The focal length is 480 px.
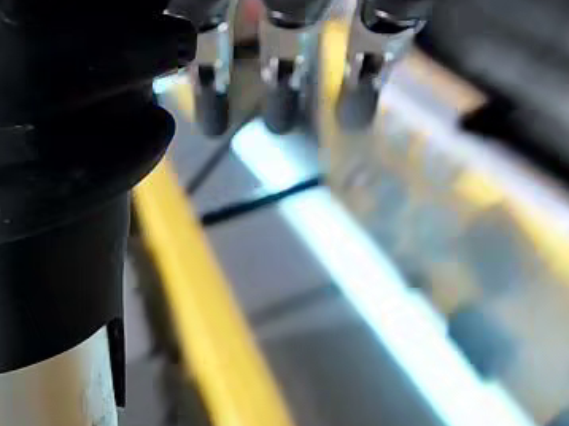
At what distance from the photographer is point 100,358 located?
0.074 metres

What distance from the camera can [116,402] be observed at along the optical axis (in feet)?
0.283

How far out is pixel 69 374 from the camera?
0.228ft

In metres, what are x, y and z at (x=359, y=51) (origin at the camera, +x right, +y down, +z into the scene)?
(0.022, -0.048, 0.146)

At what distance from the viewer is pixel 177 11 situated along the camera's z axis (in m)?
0.104

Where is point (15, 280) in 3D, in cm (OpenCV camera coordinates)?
(-3.4, 0.9, 5.7)

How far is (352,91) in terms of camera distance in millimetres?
161

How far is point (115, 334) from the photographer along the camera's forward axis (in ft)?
0.251

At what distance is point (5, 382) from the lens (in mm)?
64

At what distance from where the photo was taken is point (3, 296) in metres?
0.057

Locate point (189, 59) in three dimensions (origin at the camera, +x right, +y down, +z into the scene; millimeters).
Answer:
(-14, -22, 67)

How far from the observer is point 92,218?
0.200 ft

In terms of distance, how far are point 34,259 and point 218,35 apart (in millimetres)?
105
